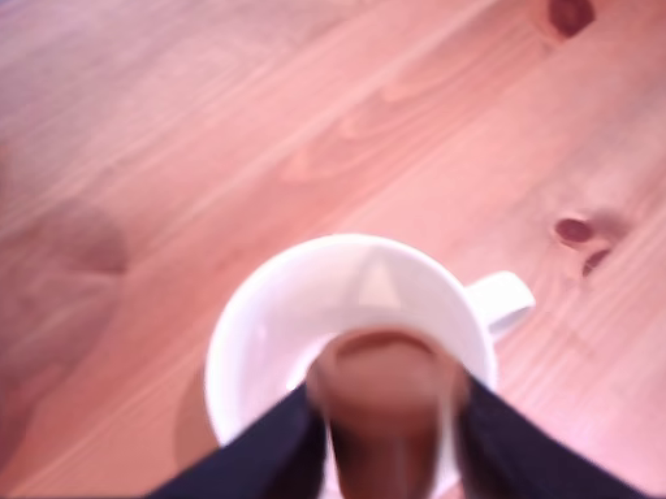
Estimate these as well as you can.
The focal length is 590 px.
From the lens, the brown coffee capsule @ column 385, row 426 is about 9.4 cm away.
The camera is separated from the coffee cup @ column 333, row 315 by 21.1 cm.
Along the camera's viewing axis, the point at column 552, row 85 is 29.9 cm out.
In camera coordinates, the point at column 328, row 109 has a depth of 29.6 cm.
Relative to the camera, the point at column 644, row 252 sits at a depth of 25.9 cm.
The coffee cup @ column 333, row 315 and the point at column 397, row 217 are 7.6 cm apart.
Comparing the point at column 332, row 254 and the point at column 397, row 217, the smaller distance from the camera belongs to the point at column 332, row 254.
